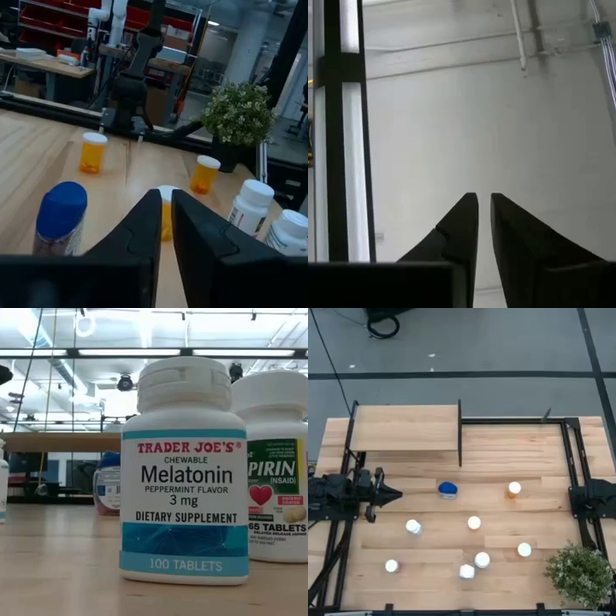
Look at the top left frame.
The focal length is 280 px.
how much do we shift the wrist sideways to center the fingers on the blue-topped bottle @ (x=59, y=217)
left by 8.8 centimeters
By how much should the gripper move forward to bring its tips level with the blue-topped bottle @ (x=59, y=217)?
~12.0 centimeters
